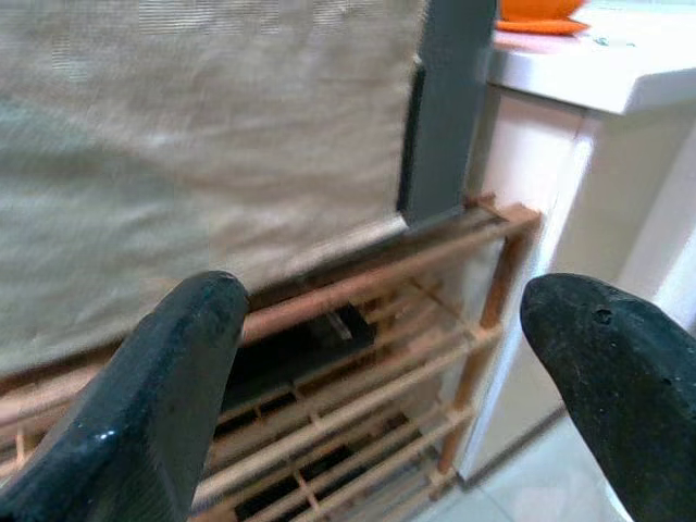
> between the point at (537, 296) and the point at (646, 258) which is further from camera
The point at (646, 258).
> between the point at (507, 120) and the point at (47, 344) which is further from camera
The point at (507, 120).
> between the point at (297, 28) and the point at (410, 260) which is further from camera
The point at (410, 260).
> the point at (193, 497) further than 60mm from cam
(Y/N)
Y.
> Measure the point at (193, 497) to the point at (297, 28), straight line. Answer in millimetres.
Approx. 248mm.
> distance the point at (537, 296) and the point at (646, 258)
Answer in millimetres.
Approx. 795mm.
